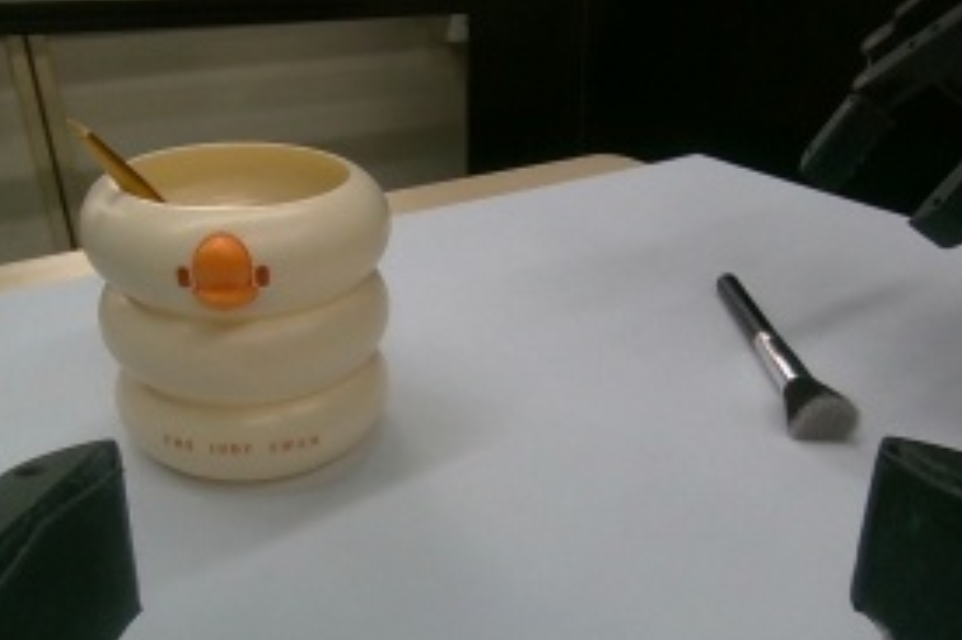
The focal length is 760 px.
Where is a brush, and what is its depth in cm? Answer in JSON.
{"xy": [781, 354], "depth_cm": 34.3}
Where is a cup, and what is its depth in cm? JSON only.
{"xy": [239, 320], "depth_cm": 23.5}
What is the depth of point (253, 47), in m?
1.509
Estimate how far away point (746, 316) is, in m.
0.382
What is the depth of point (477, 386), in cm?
33.1
